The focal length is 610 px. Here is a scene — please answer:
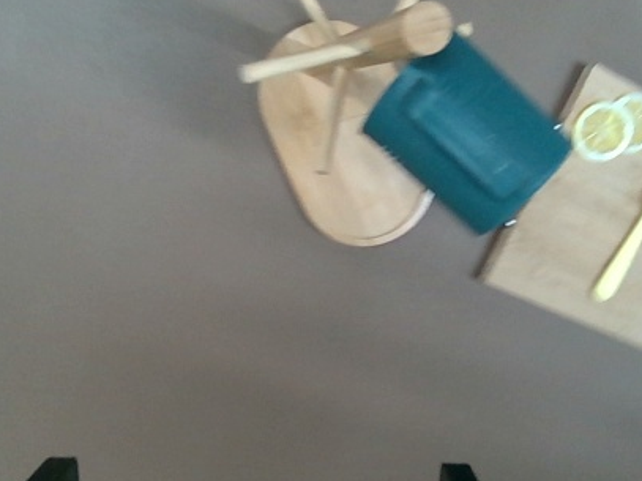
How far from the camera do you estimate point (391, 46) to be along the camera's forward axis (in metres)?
0.318

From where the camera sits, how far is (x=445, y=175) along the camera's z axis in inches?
12.94

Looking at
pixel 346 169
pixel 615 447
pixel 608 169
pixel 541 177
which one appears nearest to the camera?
pixel 541 177

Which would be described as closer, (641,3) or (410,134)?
(410,134)

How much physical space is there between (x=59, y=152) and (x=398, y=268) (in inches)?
13.55

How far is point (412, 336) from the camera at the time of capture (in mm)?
651

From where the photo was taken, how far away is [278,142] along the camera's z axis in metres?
0.571

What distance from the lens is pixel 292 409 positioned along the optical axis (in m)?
0.642

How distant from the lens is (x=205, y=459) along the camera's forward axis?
635mm

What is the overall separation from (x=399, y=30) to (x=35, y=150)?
379 millimetres

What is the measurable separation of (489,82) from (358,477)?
0.498 metres

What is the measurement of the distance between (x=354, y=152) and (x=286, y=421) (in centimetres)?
29.1

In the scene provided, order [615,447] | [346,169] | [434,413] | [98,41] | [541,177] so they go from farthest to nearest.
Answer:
1. [615,447]
2. [434,413]
3. [346,169]
4. [98,41]
5. [541,177]

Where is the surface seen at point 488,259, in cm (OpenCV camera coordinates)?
(17.5, 2.0, 64.9)

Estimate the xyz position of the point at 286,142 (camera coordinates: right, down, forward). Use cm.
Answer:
(-3.3, -9.0, 57.2)

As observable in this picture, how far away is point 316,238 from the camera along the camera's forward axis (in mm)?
608

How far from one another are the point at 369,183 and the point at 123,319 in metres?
0.273

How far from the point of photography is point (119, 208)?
1.849 ft

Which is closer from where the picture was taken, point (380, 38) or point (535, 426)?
point (380, 38)

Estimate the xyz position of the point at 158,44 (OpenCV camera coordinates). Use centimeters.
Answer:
(-14.4, -17.3, 54.2)

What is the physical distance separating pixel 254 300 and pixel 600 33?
0.430 m

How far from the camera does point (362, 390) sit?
653 millimetres
